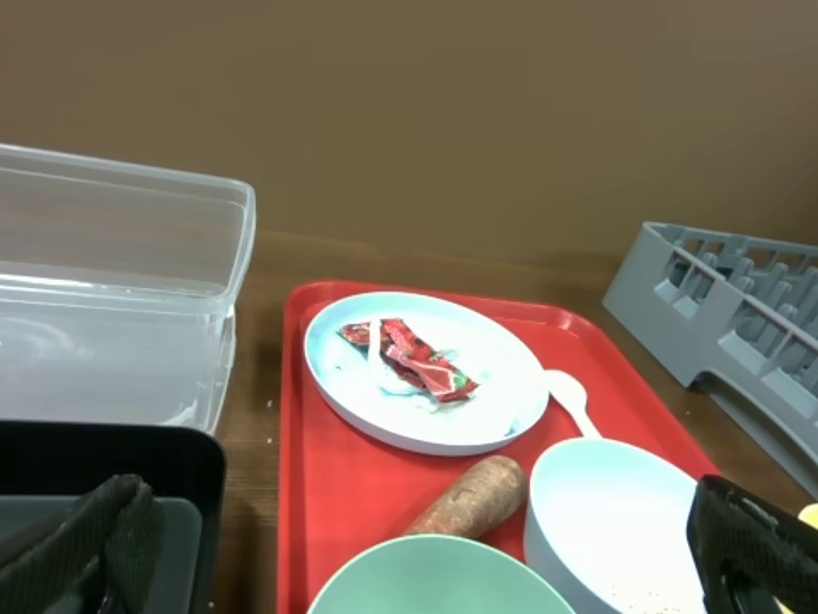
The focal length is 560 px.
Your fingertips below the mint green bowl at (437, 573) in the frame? No.
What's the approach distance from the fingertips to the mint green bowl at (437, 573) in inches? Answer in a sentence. The mint green bowl at (437, 573) is 4 inches ahead.
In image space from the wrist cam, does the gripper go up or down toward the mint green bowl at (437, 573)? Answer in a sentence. The gripper should go down.
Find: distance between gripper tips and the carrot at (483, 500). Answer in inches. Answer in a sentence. I'd put it at 8 inches.
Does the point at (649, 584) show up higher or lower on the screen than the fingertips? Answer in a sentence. In the frame, the point at (649, 584) appears lower than the fingertips.
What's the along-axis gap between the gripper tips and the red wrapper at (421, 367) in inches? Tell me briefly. 10 inches in the pointing direction.
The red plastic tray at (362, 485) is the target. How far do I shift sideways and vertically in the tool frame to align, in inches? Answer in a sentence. To center the red plastic tray at (362, 485) on the tool axis, the gripper moves 1 inch left and 6 inches down.
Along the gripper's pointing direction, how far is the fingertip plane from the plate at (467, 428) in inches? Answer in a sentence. It's 9 inches.
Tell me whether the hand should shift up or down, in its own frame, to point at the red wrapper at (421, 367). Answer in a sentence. In the gripper's own frame, the vertical direction toward the red wrapper at (421, 367) is down.
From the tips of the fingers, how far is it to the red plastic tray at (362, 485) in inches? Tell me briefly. Close to 9 inches.
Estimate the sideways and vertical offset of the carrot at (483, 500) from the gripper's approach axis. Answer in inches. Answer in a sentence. To line the gripper up with the carrot at (483, 500) in its own frame, it should move 1 inch right and 6 inches down.
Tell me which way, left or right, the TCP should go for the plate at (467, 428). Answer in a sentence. That's right.
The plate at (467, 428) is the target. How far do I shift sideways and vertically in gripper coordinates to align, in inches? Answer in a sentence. To center the plate at (467, 428) on the tool axis, the gripper moves 1 inch right and 7 inches down.
